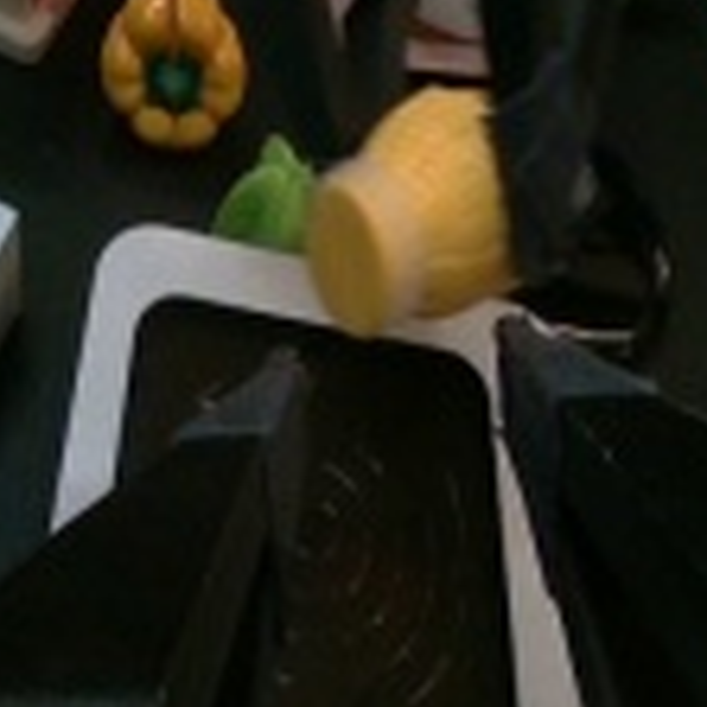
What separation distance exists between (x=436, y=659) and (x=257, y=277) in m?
0.107

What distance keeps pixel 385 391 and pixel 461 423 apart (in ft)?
0.083

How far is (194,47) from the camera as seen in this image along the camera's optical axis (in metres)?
0.366

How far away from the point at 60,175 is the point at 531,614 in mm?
212

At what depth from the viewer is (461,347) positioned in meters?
0.332

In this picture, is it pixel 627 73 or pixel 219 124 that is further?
pixel 627 73

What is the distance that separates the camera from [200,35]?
365 mm

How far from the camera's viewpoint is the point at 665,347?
416 millimetres

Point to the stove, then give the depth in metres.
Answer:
(366, 582), 0.287 metres

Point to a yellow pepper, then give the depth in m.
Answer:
(175, 47), 0.365 m

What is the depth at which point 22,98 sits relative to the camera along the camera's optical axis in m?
0.392

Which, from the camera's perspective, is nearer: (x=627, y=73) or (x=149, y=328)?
(x=149, y=328)

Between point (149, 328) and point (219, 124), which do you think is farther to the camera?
point (219, 124)

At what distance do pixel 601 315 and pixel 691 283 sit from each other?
0.060 meters

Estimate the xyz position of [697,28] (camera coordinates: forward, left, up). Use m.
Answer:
(0.541, -0.192, 0.136)

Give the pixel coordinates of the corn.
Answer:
[404, 207]

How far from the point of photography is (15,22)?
39.8cm

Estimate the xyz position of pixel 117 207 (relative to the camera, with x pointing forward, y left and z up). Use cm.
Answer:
(37.7, 8.9, 4.2)

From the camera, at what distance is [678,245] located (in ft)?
1.473

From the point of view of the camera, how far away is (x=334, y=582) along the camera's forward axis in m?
0.284
